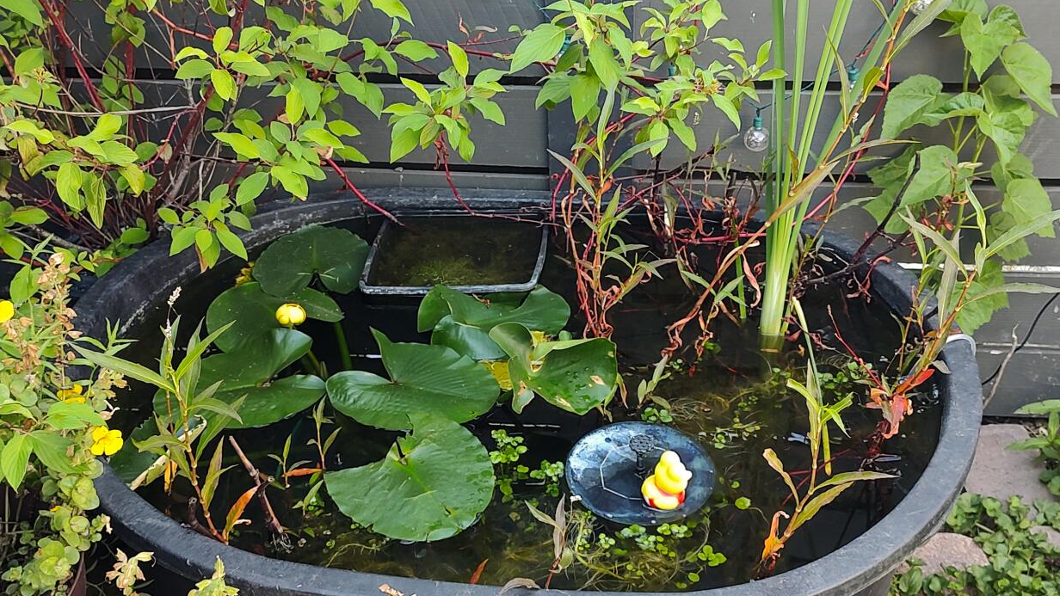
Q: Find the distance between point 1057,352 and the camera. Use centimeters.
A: about 203.2cm
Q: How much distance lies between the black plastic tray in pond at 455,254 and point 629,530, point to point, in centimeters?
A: about 54.9cm
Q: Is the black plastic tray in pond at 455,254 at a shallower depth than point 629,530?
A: no
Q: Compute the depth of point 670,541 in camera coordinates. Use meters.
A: about 1.493m
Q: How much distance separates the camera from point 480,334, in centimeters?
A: about 162.8cm
